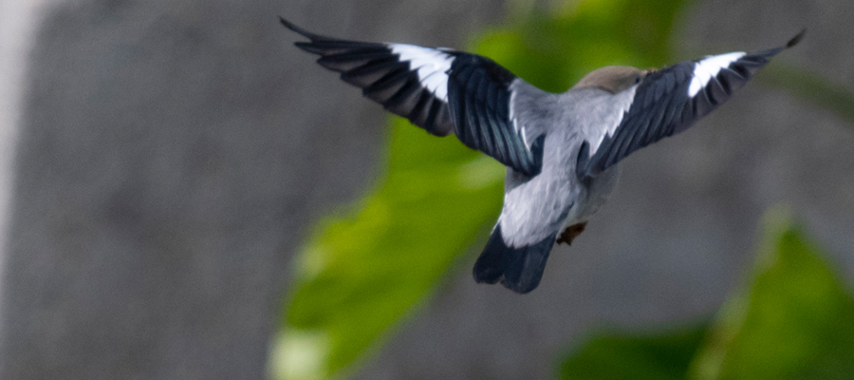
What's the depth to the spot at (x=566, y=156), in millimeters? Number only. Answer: 684
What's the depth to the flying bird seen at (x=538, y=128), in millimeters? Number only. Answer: 697
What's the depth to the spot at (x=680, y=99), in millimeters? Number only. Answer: 650
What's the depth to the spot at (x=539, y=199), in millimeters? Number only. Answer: 667
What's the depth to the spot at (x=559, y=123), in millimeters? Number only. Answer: 716
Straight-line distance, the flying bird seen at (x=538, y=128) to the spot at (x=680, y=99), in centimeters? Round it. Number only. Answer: 9
